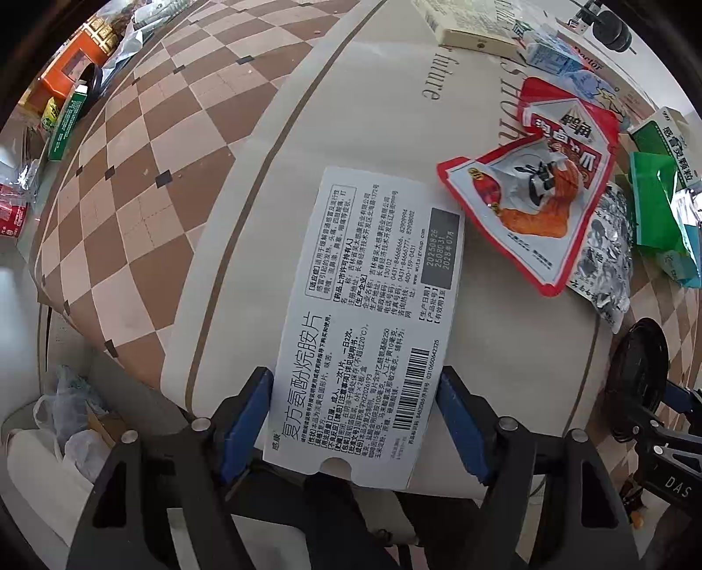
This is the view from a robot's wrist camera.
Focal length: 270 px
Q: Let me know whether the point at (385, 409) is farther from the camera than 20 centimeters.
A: no
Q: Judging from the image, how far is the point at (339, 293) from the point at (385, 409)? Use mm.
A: Around 65 millimeters, point to point.
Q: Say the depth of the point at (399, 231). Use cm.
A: 14.2 centimeters.
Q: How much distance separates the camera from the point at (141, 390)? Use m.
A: 0.420 meters.
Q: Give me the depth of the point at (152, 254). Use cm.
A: Roughly 16.3 centimeters from the viewpoint.
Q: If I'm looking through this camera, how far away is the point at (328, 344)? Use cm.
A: The depth is 13.7 centimeters.
